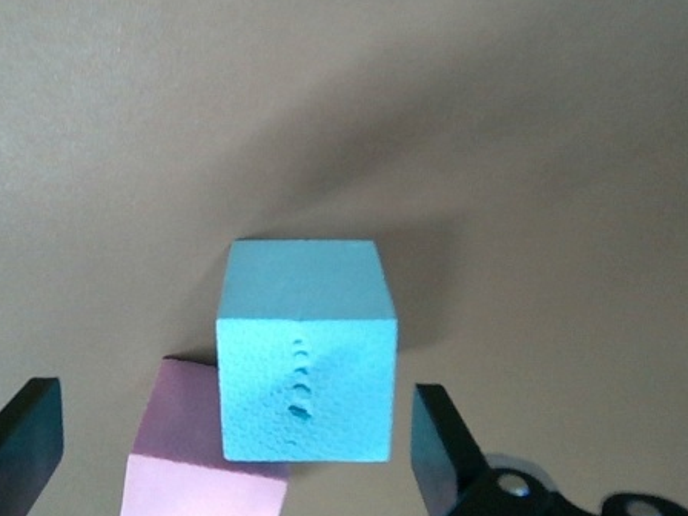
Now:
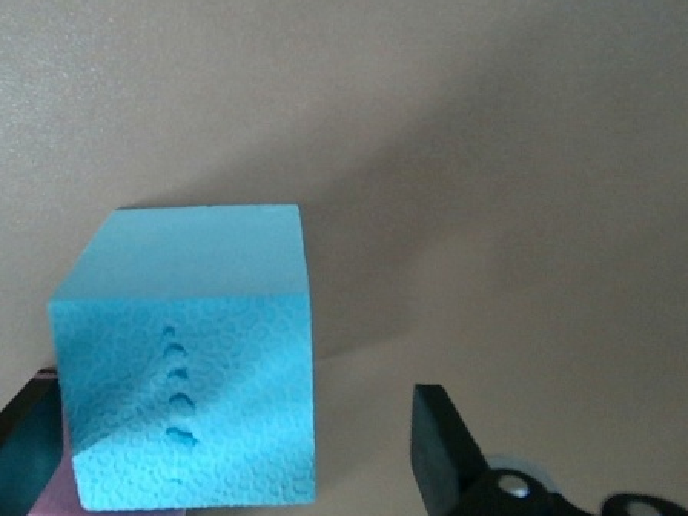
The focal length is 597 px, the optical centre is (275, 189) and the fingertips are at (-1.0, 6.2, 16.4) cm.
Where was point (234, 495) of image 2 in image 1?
[332, 453]
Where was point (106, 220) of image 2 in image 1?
[232, 249]
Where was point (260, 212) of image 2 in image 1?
[346, 248]
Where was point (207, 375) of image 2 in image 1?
[321, 372]
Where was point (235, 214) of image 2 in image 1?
[327, 247]
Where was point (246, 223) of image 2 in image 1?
[337, 256]
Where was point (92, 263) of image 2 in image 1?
[236, 288]
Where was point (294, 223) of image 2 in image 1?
[373, 258]
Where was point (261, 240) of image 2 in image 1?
[353, 273]
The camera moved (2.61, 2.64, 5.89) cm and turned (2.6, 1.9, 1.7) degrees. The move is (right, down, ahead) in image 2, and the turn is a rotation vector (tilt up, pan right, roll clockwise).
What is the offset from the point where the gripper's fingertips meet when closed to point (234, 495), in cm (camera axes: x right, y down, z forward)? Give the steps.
Match in image 1: (332, 453)
Lens distortion: small
Corrected for the turn = (332, 453) rotated by (-2.6, -1.9, -1.7) degrees = (321, 484)
Parallax in x = 321 − 234 = 87 px
Pixels from centre = 321 − 275 = 46 px
Depth = (focal length × move right − pixels from centre × move ahead) / parallax = (597 × 2.61 − 46 × 5.89) / 87 = (1558.17 − 270.94) / 87 = 1287.23 / 87 = 14.8 cm
Right of the camera = (x − centre x) × depth / focal length = (234 − 275) × 14.8 / 597 = -1.0 cm
Down from the camera = (y − centre y) × depth / focal length = (495 − 189) × 14.8 / 597 = 7.6 cm
Offset = (right, down, depth) − fingertips = (-1.0, 7.6, 14.8) − (-1.0, 6.2, 16.4) = (0.0, 1.4, -1.6) cm
Between the fingers? maybe
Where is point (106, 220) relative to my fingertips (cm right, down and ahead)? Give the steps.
Match in image 1: (232, 249)
Lens distortion: small
Corrected for the turn = (232, 249) rotated by (-2.6, -1.9, -1.7) degrees = (214, 278)
Parallax in x = 214 − 106 = 108 px
Pixels from centre = 214 − 275 = -61 px
Depth = (focal length × move right − pixels from centre × move ahead) / parallax = (597 × 2.61 − (-61) × 5.89) / 108 = (1558.17 − (-359.29)) / 108 = 1917.46 / 108 = 17.8 cm
Right of the camera = (x − centre x) × depth / focal length = (106 − 275) × 17.8 / 597 = -5.0 cm
Down from the camera = (y − centre y) × depth / focal length = (220 − 189) × 17.8 / 597 = 0.9 cm
Offset = (right, down, depth) − fingertips = (-5.0, 0.9, 17.8) − (-1.0, 6.2, 16.4) = (-4.0, -5.3, 1.4) cm
Between the fingers? no
